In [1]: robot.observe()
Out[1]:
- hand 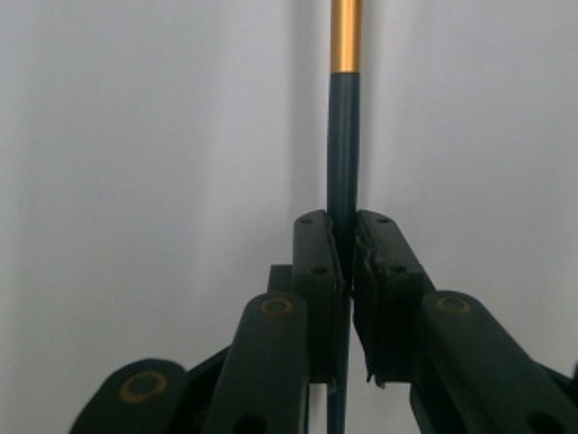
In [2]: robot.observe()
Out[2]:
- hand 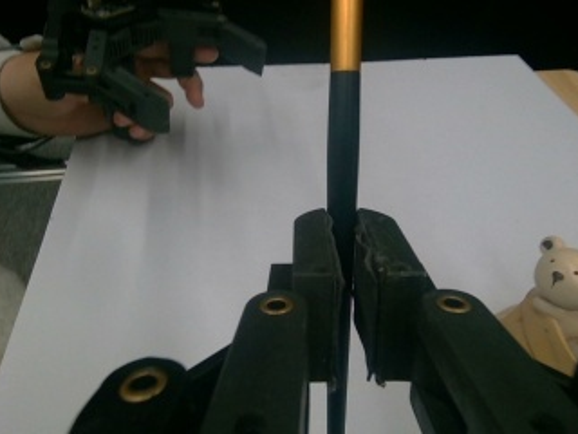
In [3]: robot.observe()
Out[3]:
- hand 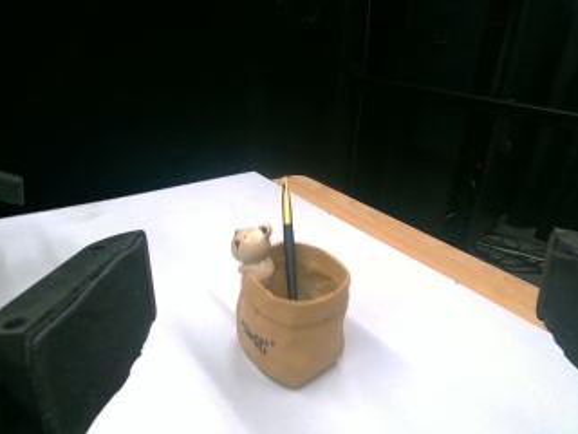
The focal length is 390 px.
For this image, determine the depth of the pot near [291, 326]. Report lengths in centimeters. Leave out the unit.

25.0

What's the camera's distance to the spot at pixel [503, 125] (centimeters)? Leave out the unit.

134.4

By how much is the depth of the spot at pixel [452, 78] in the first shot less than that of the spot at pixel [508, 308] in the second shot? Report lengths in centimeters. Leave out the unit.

12.9

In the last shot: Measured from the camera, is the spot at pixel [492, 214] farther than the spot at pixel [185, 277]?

yes

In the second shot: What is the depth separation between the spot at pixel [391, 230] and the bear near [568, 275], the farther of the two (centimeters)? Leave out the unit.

6.6

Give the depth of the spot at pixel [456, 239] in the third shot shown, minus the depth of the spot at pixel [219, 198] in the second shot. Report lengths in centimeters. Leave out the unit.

138.6

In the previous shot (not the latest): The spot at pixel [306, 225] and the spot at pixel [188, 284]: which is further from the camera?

spot at pixel [188, 284]

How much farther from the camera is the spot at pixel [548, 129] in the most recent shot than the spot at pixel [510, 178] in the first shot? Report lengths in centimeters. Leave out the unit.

162.9

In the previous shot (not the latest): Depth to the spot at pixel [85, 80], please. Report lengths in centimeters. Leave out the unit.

22.1

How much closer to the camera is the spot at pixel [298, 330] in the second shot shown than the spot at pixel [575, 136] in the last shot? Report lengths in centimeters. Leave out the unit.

160.4

